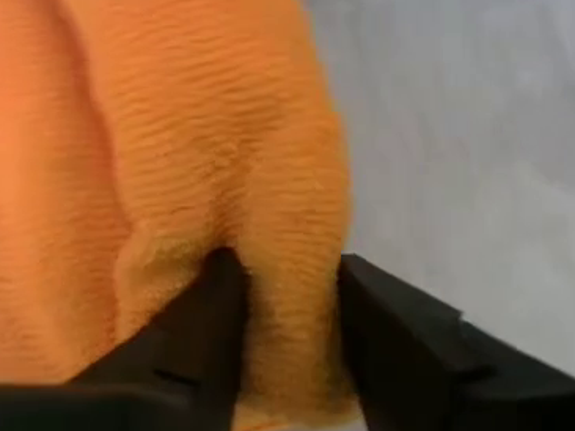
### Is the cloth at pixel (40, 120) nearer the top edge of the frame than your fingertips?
Yes.

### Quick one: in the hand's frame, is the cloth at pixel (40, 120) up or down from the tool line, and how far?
Move 3.4 cm up.

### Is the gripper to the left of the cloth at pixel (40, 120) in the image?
No.

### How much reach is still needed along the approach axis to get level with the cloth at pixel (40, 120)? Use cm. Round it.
1 centimeter.

